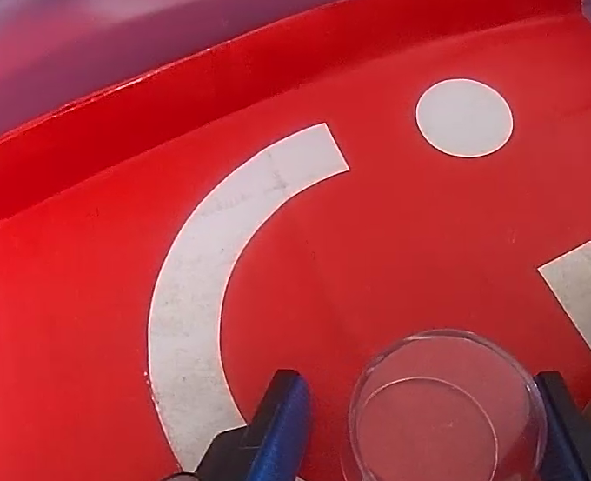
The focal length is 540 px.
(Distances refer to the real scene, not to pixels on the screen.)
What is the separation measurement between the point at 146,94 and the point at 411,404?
0.113m

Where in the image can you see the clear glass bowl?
(445, 428)

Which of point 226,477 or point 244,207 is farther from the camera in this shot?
point 244,207

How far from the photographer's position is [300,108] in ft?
0.554

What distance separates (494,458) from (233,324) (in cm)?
7.5

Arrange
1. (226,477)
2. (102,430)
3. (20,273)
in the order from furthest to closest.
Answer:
(20,273) > (102,430) > (226,477)

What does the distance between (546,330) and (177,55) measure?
132mm

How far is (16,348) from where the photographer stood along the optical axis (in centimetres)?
14.1

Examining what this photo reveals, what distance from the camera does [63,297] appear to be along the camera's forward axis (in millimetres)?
147

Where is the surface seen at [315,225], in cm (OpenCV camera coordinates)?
(0.6, -0.4, 15.1)

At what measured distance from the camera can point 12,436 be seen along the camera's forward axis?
128mm

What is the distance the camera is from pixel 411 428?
9.2 centimetres

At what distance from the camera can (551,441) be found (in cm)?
8.5

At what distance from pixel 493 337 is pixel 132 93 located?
12.2cm

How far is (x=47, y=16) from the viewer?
129 millimetres

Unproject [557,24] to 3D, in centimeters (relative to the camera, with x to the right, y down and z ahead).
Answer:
(9.8, -8.5, 17.8)

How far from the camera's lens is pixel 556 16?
7.06 inches

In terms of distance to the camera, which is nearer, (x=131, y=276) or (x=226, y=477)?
(x=226, y=477)
